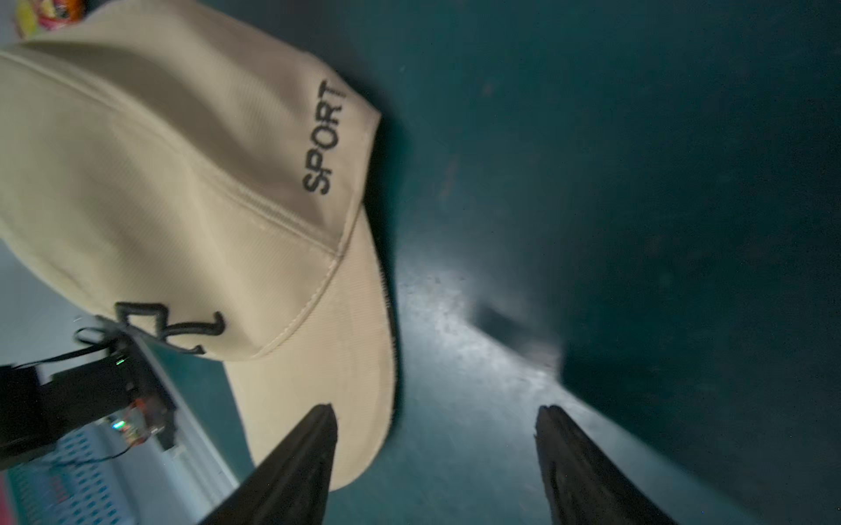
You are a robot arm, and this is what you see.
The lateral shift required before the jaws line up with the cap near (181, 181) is 105 millimetres to the left.
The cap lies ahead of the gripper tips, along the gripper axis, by 58 millimetres.
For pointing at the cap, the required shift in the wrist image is up.
